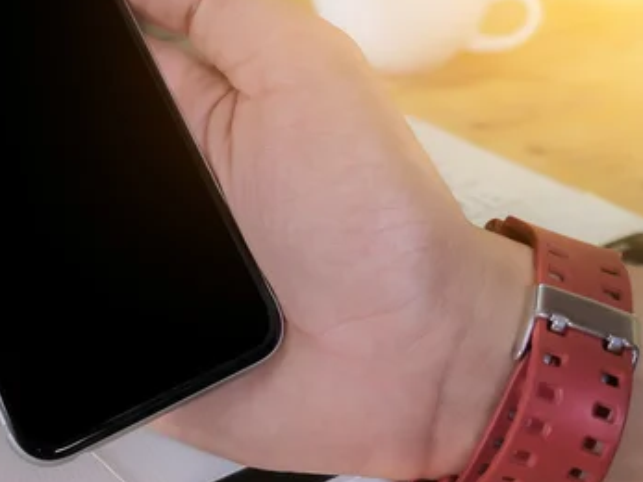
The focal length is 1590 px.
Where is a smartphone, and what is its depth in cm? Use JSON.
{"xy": [36, 145], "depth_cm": 38.4}
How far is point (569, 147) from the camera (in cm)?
54.9
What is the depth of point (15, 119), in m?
0.384
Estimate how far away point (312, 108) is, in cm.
41.6
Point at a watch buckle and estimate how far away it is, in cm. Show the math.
Position in the image: (580, 321)
Opposite edges: (530, 312), (640, 332)
Size in pixels = √((640 − 530)² + (332 − 312)²) = 112 px
Real size ≈ 2.7 cm
Distance = focal length × real size / size in pixels = 1590 × 2.7 / 112 = 38.3 cm
